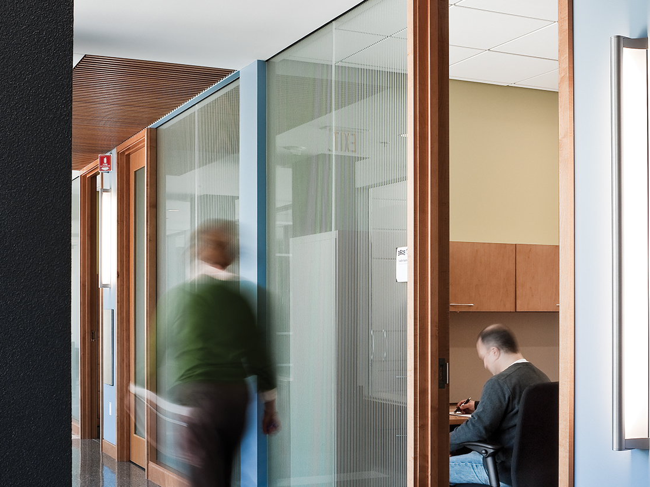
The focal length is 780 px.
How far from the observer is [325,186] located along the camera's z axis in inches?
166

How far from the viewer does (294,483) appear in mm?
4512

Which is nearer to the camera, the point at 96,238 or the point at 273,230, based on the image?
the point at 273,230

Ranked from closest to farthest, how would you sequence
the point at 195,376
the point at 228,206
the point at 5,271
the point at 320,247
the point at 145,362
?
the point at 5,271 < the point at 195,376 < the point at 320,247 < the point at 228,206 < the point at 145,362

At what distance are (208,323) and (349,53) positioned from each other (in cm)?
163

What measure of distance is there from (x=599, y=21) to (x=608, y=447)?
1253 millimetres

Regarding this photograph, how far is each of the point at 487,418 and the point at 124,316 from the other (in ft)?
15.1

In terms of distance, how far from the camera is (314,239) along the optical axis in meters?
4.32

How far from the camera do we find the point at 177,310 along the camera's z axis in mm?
3349

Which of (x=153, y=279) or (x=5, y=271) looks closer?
(x=5, y=271)

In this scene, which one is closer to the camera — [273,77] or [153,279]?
[273,77]

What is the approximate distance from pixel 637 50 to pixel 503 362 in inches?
96.6

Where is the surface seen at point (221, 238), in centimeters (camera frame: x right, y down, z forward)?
(-47, -2, 356)

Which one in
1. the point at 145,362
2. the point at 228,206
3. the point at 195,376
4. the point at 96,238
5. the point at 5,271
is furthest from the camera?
the point at 96,238

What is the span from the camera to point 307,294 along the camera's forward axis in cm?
438

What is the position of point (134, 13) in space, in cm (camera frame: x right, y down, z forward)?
(-99, -120, 407)

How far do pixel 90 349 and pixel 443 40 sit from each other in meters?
6.89

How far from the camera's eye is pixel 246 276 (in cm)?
505

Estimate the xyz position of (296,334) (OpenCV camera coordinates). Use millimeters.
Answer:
(-168, 532, 4539)

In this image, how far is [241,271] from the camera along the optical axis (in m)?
5.14

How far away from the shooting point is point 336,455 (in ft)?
13.4

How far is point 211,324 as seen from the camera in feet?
10.6

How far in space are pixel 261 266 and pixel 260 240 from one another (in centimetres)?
17
